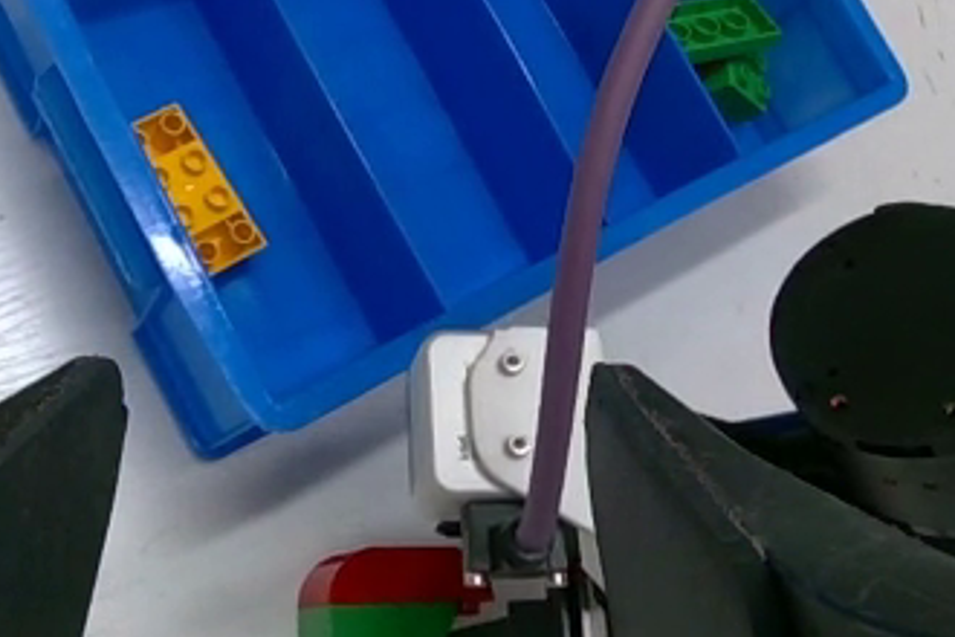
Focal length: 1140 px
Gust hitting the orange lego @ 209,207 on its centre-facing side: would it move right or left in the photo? left
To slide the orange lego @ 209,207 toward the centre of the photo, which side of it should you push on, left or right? left
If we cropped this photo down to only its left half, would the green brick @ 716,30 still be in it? no
